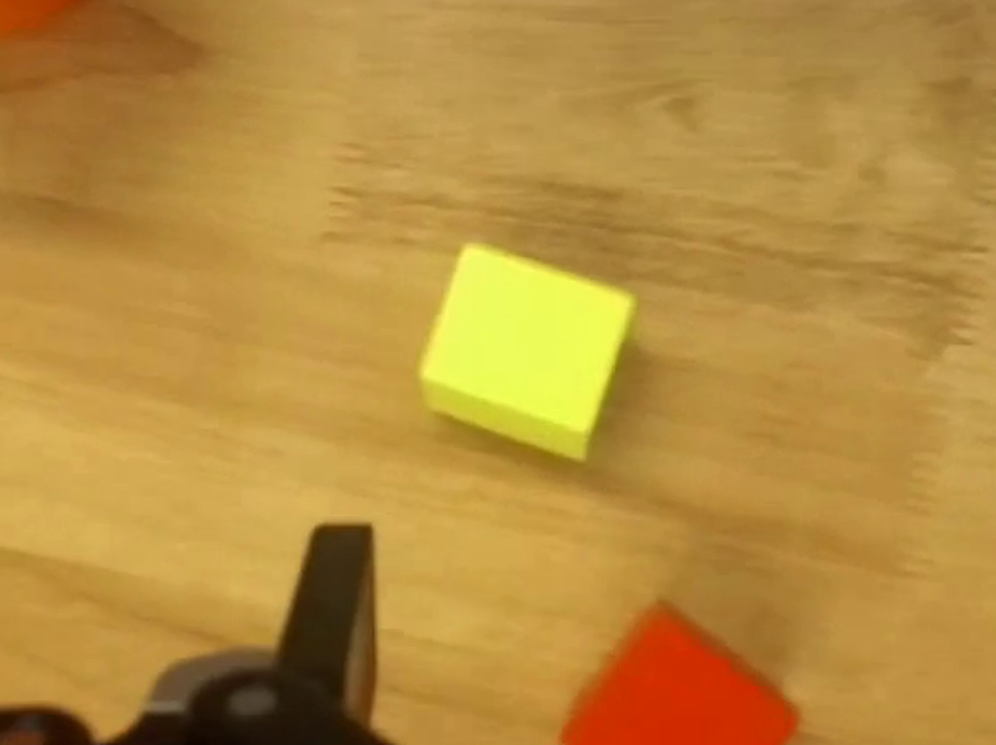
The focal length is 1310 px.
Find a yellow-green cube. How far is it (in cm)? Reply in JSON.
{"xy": [531, 327], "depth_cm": 24.6}
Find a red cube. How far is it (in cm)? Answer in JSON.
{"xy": [682, 724], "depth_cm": 24.1}
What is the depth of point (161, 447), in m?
0.28
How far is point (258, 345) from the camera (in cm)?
28.1
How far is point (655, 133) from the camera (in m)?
0.27
